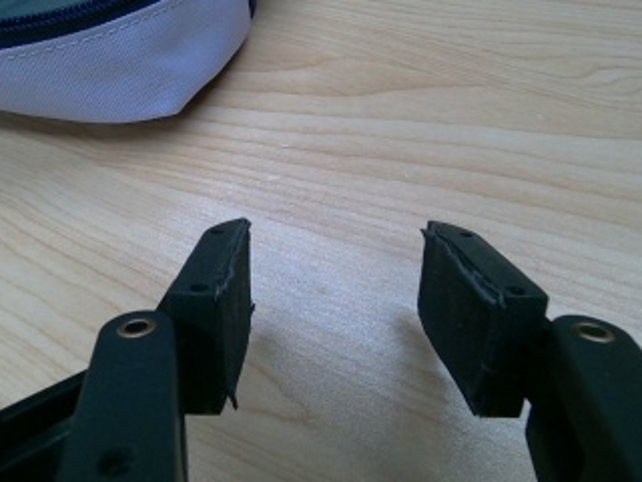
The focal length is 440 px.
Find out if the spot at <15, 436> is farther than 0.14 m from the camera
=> No
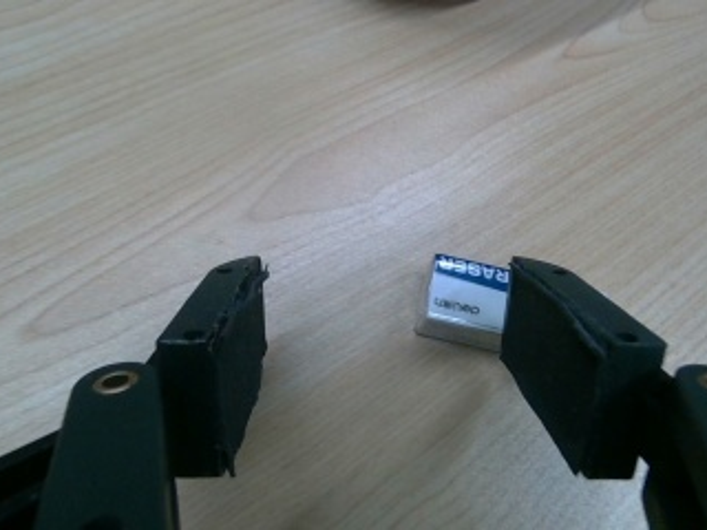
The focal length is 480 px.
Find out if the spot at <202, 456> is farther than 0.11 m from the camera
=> No
